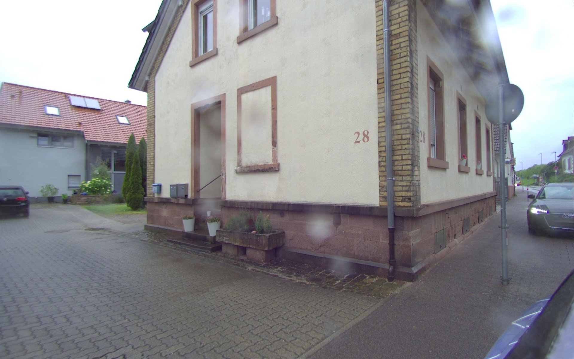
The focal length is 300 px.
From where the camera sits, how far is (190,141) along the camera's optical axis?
29.3ft

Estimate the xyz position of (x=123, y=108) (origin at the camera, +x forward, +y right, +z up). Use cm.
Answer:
(3119, -1674, 688)

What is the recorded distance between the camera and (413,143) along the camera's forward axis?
4750 mm

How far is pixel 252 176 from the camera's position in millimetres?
7107

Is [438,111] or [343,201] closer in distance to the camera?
[343,201]

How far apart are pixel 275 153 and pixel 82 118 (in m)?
26.6

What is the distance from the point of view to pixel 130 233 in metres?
10.1

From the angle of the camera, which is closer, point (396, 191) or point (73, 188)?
point (396, 191)

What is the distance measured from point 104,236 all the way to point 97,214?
7397 mm

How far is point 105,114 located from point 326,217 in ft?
97.4

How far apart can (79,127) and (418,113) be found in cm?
2792

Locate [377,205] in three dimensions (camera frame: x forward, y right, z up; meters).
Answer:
(4.98, 1.59, -0.48)

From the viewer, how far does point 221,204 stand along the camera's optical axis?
25.5 feet

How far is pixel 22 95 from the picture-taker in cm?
2529

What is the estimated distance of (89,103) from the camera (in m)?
28.5

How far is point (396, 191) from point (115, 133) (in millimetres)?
27613

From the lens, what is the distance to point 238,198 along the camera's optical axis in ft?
24.4

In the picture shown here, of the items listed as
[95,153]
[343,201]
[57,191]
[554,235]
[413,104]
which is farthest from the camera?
[95,153]

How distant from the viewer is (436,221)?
574 cm

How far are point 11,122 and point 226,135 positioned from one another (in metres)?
23.6

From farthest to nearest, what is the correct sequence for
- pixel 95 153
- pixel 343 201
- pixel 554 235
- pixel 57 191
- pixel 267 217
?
pixel 95 153 → pixel 57 191 → pixel 554 235 → pixel 267 217 → pixel 343 201

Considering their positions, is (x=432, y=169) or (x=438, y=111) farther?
(x=438, y=111)

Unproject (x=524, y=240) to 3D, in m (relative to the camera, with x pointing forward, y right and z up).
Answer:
(7.42, 6.04, -1.54)
